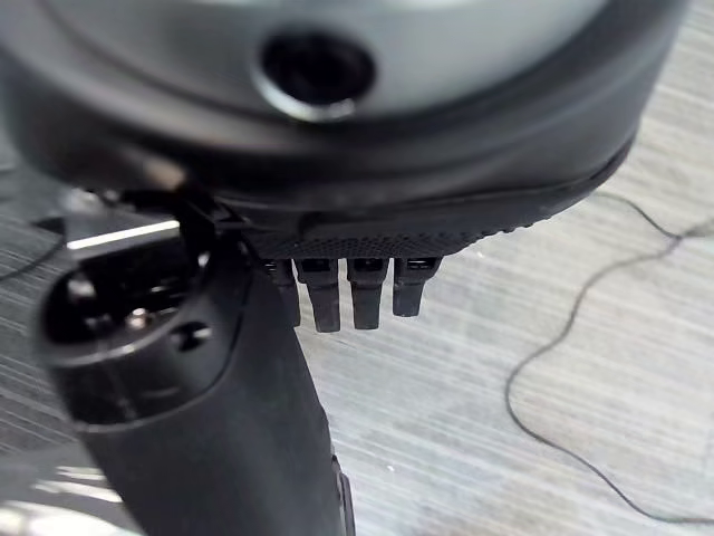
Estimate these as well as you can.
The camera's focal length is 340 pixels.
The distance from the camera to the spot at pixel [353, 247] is 90 millimeters.
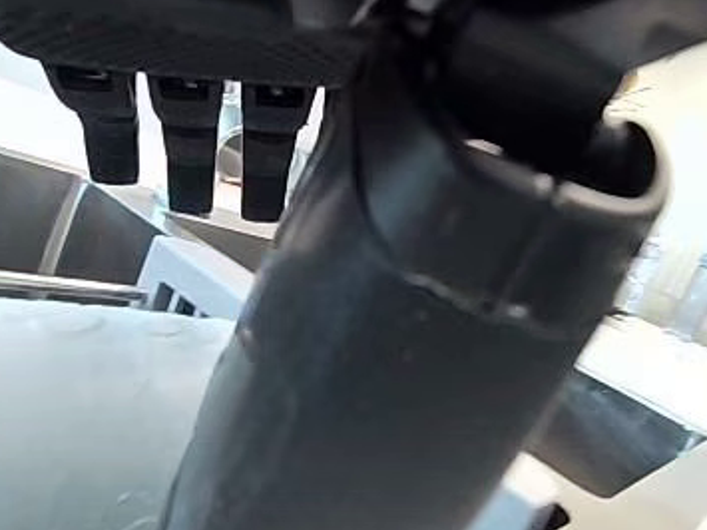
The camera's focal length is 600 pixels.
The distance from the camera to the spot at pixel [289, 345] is 65 millimeters.
